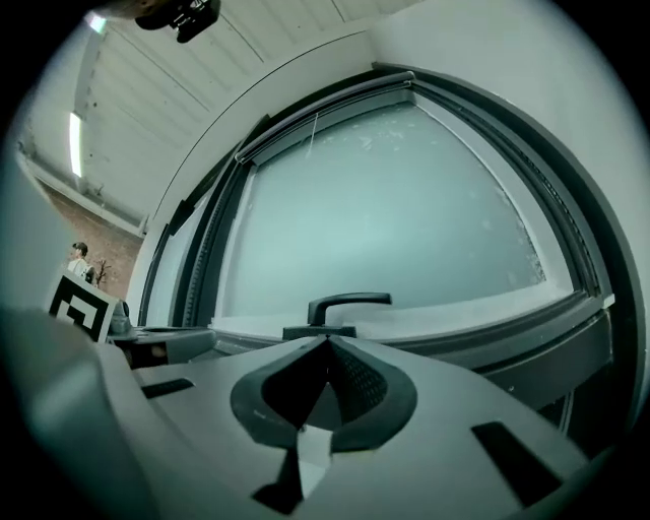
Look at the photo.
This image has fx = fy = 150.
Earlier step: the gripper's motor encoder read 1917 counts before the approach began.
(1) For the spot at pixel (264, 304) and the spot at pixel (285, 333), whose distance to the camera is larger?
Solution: The spot at pixel (264, 304)
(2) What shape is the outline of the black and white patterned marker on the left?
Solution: Roughly square.
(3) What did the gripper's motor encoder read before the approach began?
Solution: It read 1917 counts.
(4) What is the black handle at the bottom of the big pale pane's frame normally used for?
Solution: It is normally gripped to open or close the framed pane.
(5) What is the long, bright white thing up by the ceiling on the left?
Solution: It is a ceiling light.
